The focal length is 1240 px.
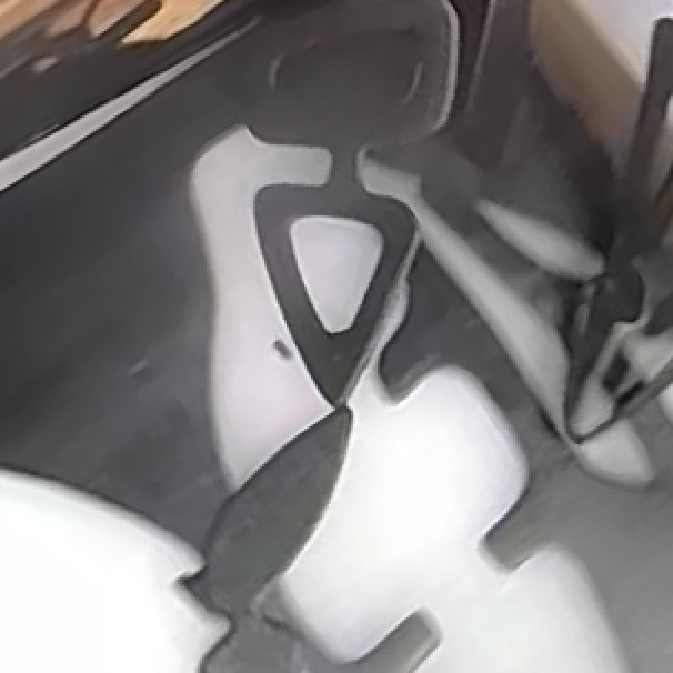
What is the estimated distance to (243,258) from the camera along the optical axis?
12.07 inches

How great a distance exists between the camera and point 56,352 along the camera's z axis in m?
0.310

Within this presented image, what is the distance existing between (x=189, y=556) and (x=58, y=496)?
0.113 feet

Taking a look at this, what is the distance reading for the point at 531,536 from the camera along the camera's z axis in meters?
0.301

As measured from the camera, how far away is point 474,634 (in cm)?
29.8

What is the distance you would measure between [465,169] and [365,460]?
0.248ft

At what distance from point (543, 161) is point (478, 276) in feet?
0.112

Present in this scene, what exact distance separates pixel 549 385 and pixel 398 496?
0.046 meters

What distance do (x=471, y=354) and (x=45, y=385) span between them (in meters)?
0.105

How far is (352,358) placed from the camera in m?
0.302

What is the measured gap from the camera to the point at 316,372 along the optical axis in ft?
0.997

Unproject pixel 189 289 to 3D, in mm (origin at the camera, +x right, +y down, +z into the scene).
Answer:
(-36, -12, 307)

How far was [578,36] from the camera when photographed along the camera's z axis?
1.015 ft

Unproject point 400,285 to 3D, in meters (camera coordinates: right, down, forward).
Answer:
(0.016, -0.012, 0.301)

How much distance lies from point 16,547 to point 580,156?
16.7cm

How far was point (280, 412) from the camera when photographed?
0.303 metres

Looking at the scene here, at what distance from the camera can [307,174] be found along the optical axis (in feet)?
0.999

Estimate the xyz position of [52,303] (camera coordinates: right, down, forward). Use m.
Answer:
(-0.071, -0.009, 0.314)
